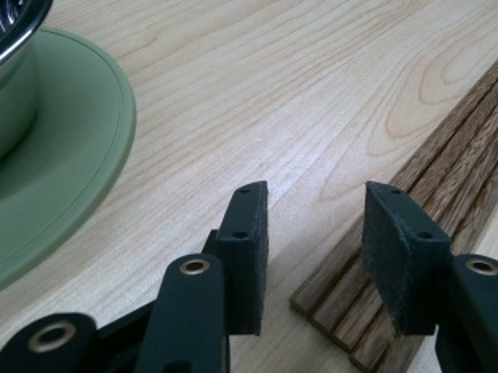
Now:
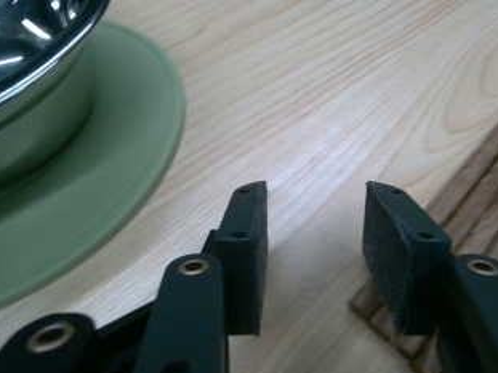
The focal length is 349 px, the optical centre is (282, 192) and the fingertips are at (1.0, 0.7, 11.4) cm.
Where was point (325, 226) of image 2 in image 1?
[273, 230]
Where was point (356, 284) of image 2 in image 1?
[300, 283]
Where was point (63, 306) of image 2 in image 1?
[3, 320]
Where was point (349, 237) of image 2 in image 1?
[295, 239]
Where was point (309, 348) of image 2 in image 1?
[256, 347]
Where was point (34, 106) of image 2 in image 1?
out of view
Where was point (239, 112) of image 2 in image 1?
[189, 121]
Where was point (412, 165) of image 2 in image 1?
[356, 169]
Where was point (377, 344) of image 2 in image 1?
[319, 341]
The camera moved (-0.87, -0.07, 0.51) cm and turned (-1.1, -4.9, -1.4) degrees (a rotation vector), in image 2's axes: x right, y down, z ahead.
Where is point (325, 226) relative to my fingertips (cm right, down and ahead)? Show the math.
Same point in image 1: (273, 230)
Lens distortion: small
Without the rotation = (273, 230) rotated by (1.1, 4.9, 1.4) degrees = (302, 223)
Parallax in x = 302 − 325 = -23 px
Pixels from centre = 302 − 282 = 20 px
Depth = (focal length × move right − pixels from centre × move ahead) / parallax = (349 × (-0.87) − 20 × 0.51) / (-23) = (-303.63 − 10.2) / (-23) = -313.83 / (-23) = 13.6 cm
Right of the camera = (x − centre x) × depth / focal length = (325 − 282) × 13.6 / 349 = 1.7 cm
Down from the camera = (y − centre y) × depth / focal length = (226 − 192) × 13.6 / 349 = 1.3 cm
Offset = (right, down, depth) − fingertips = (1.7, 1.3, 13.6) − (1.0, 0.7, 11.4) = (0.7, 0.6, 2.2) cm
Is that point where the fingertips would close? no
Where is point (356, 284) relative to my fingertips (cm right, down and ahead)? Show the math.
Same point in image 1: (300, 283)
Lens distortion: small
Without the rotation = (300, 283) rotated by (1.1, 4.9, 1.4) degrees = (328, 277)
Parallax in x = 328 − 356 = -28 px
Pixels from centre = 328 − 282 = 46 px
Depth = (focal length × move right − pixels from centre × move ahead) / parallax = (349 × (-0.87) − 46 × 0.51) / (-28) = (-303.63 − 23.46) / (-28) = -327.09 / (-28) = 11.7 cm
Right of the camera = (x − centre x) × depth / focal length = (356 − 282) × 11.7 / 349 = 2.5 cm
Down from the camera = (y − centre y) × depth / focal length = (284 − 192) × 11.7 / 349 = 3.1 cm
Offset = (right, down, depth) − fingertips = (2.5, 3.1, 11.7) − (1.0, 0.7, 11.4) = (1.5, 2.4, 0.3) cm
Is that point where the fingertips would close? no
